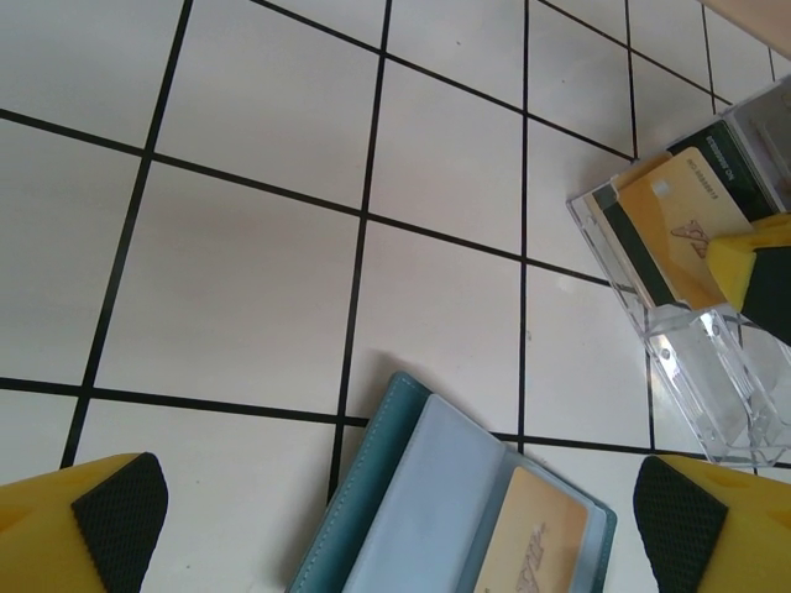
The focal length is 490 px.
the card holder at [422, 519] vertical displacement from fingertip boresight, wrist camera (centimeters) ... 10.3 down
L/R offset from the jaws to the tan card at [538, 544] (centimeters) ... 6.7 to the right
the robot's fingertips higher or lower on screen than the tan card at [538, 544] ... higher
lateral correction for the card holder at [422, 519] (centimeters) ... 1.0 to the right
